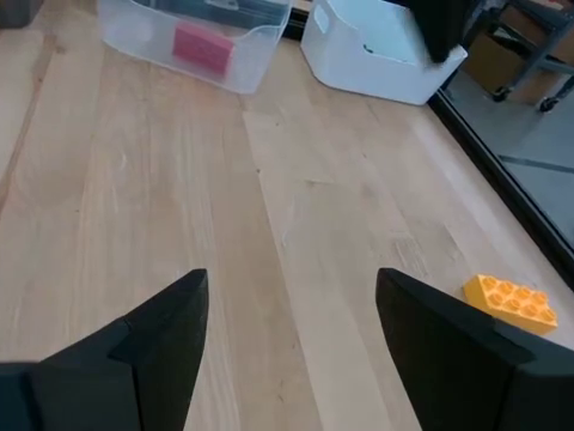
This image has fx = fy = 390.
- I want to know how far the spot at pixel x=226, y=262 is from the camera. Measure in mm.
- 254 mm.
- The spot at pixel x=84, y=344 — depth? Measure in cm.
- 6.2 cm.
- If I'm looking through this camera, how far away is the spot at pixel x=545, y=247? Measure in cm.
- 40.1 cm.
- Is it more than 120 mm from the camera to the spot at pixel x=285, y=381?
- Yes.
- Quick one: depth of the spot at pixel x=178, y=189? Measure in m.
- 0.281 m.
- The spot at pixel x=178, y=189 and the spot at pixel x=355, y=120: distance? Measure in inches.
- 9.7 in.
